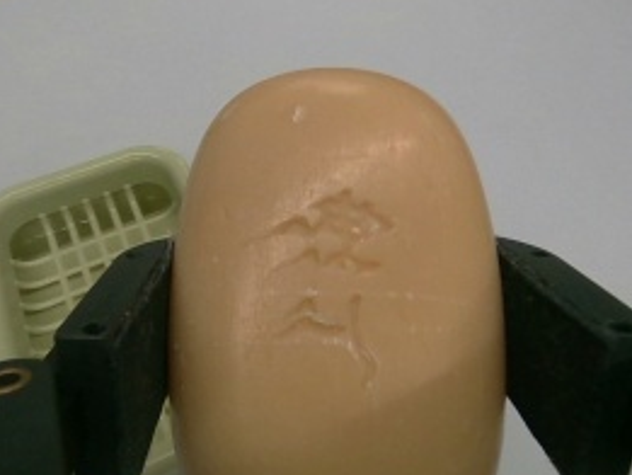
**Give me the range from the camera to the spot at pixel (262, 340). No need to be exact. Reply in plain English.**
That's 74 mm.

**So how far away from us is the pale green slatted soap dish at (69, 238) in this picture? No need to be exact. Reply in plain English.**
Looks like 199 mm.

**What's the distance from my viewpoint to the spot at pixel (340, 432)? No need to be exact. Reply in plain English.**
Maybe 71 mm.

